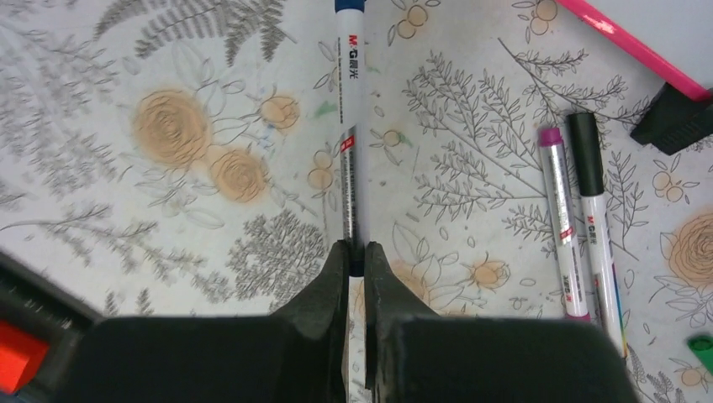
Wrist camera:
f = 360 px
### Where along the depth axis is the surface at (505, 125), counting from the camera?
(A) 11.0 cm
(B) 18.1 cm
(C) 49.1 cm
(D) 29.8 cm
(B)

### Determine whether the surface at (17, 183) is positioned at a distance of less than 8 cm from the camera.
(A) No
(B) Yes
(A)

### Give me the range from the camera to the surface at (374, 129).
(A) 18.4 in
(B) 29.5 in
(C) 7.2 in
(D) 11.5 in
(C)

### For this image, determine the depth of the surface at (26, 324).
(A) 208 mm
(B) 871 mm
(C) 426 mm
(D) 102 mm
(A)

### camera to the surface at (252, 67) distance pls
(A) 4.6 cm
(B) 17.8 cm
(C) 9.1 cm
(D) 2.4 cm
(B)

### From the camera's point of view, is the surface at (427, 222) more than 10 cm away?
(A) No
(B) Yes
(B)

